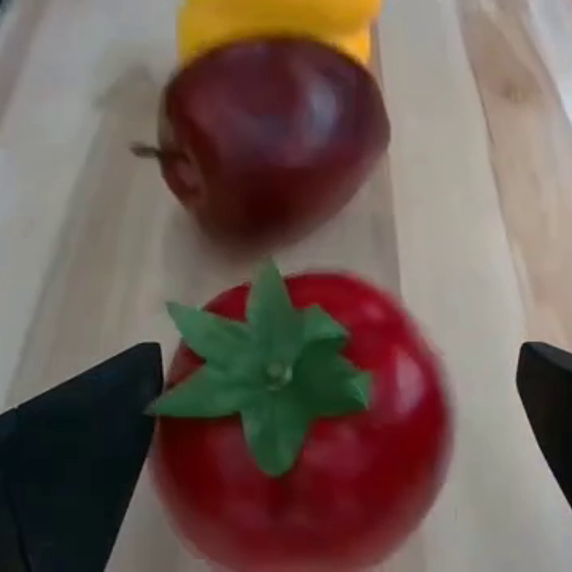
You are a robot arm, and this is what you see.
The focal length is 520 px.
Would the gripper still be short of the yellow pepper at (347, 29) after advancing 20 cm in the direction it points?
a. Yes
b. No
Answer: b
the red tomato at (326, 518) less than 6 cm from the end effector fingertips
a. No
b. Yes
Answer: b
